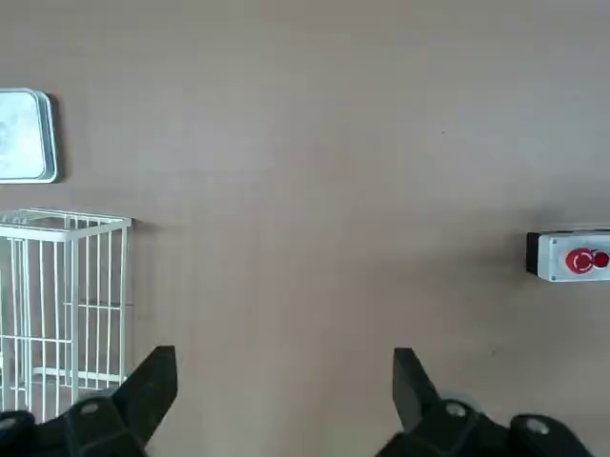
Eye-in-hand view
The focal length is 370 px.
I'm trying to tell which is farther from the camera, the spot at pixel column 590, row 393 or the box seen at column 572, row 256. the spot at pixel column 590, row 393
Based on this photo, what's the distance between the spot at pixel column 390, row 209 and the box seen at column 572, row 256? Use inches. 11.0 inches
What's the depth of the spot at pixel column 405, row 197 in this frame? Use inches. 24.6 inches
